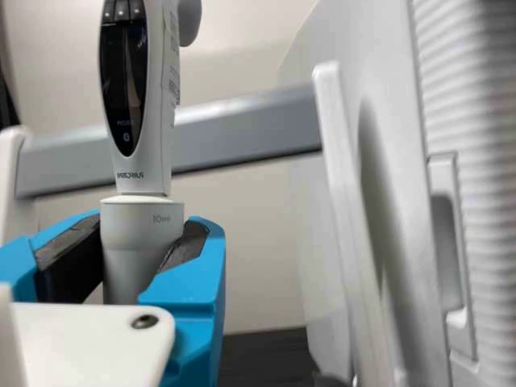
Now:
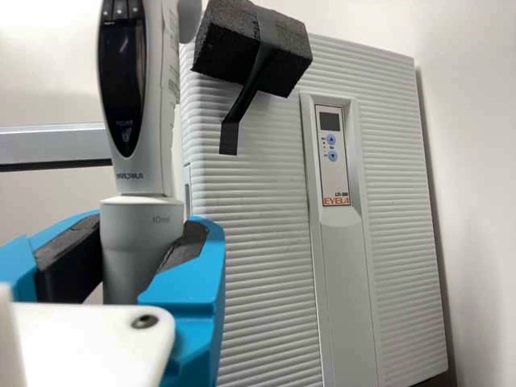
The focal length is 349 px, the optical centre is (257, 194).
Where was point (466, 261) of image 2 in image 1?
out of view
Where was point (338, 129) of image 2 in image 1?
out of view
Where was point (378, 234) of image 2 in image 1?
out of view
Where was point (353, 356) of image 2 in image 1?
out of view
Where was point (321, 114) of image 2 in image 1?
out of view
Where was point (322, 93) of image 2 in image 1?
out of view
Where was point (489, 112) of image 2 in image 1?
out of view
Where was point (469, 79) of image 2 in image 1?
out of view
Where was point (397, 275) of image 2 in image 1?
out of view
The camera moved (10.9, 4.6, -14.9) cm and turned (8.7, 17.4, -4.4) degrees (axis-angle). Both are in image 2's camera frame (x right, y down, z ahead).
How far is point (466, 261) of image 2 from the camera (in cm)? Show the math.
In image 1: out of view, so can't triangulate
Estimated depth: about 39.7 cm
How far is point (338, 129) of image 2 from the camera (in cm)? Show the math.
In image 1: out of view, so can't triangulate
Estimated depth: about 37.7 cm
